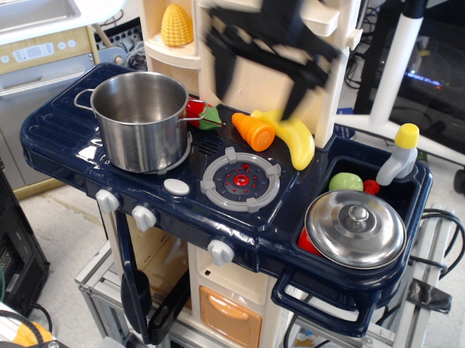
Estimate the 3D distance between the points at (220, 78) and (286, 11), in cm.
7.7
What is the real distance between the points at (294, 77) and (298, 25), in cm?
3.8
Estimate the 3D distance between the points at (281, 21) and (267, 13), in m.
0.01
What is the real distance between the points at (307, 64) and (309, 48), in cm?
1.3
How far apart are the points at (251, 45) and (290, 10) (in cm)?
5.0
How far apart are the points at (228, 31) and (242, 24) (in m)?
0.01
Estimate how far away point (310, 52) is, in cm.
31.4
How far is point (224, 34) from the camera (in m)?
0.33
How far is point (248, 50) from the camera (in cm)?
33.3
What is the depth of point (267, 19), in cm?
30.4
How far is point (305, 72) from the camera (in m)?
0.32
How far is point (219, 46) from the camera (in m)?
0.33
